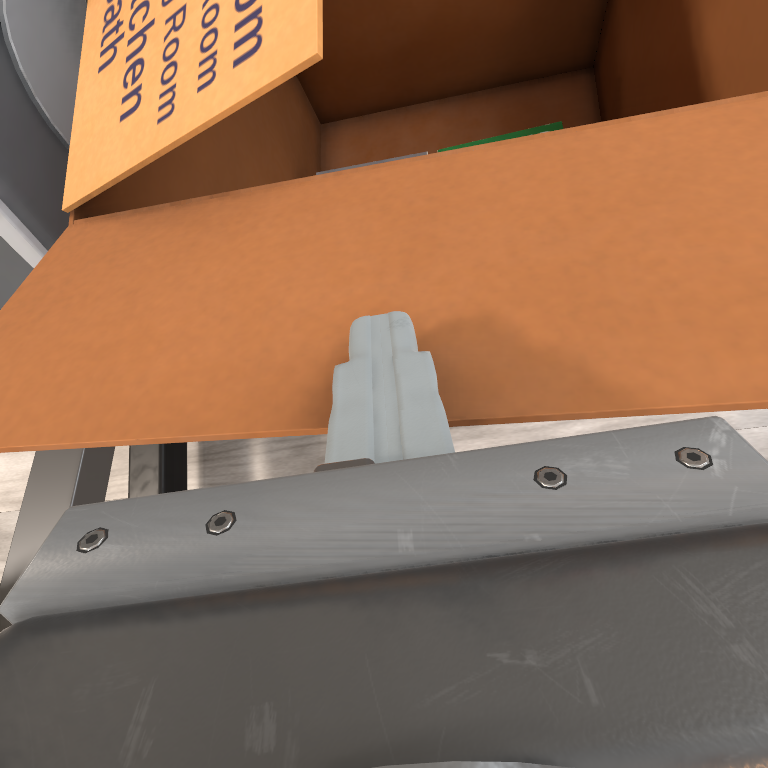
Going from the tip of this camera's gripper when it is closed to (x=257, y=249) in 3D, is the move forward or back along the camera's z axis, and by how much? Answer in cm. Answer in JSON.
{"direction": "forward", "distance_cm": 7.2}

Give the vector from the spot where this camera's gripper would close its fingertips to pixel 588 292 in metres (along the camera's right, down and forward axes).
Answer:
(0.073, -0.017, 0.005)

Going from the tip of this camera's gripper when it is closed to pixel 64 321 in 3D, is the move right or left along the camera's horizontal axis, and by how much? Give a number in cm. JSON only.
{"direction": "left", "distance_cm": 15.8}

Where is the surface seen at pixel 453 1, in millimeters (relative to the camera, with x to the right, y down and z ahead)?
(93, -511, 633)

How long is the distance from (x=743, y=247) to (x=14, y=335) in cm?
31.9

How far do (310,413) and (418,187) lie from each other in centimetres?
13.8

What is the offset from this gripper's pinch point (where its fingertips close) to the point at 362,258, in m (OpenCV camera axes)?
(-0.010, -0.041, 0.048)

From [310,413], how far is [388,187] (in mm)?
140

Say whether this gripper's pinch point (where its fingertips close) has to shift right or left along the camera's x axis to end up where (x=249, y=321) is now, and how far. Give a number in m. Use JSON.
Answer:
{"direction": "left", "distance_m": 0.057}

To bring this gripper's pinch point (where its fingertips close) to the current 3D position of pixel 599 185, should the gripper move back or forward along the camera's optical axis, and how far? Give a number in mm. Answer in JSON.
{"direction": "forward", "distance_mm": 41}

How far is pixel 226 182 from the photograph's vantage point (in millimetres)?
507

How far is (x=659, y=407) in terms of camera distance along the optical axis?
0.445ft

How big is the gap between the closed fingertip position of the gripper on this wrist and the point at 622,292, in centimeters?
8.5

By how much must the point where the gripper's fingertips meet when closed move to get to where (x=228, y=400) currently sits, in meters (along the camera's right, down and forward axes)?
(-0.058, 0.021, 0.013)

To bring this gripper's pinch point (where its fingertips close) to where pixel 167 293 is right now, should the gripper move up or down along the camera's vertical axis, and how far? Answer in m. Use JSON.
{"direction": "up", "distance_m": 0.028}

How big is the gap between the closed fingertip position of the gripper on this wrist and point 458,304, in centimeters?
3.6

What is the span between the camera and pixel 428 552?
0.206 feet

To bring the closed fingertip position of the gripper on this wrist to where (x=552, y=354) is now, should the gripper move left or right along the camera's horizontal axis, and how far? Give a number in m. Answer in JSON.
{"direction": "right", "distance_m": 0.055}

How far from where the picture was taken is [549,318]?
0.17 m

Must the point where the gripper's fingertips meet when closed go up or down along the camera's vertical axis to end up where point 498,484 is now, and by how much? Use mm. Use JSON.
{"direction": "down", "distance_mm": 30}
